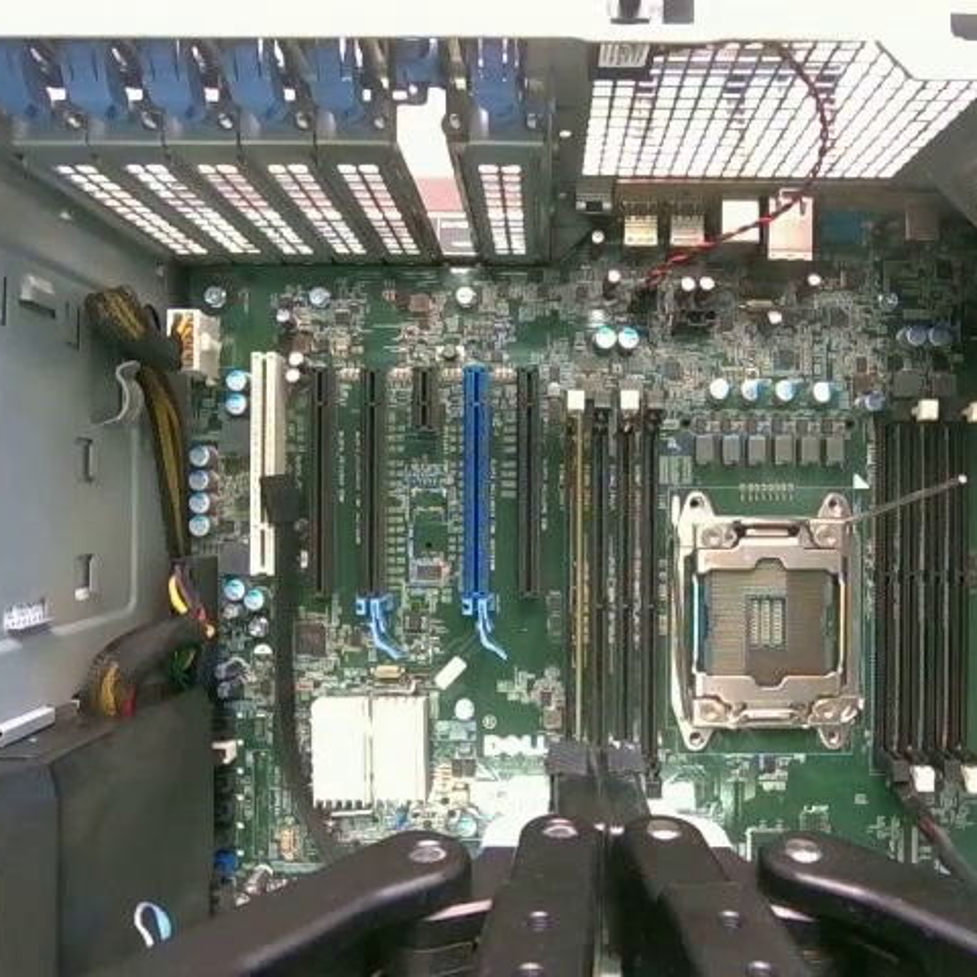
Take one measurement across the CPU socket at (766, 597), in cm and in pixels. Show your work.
Actual span ≈ 8.3 cm
Opposite edges: (766, 518), (766, 727)
Span in the image = 727 - 518 = 209 px
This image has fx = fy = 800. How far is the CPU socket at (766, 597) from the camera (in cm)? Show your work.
Depth = focal length · actual span / span in the image = 800 · 8.3 / 209 = 31.8 cm
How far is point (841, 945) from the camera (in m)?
0.10
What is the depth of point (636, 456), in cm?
32.0
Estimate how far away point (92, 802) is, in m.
0.22
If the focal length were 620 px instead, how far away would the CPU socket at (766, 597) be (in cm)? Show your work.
Depth = focal length · actual span / span in the image = 620 · 8.3 / 209 = 24.6 cm
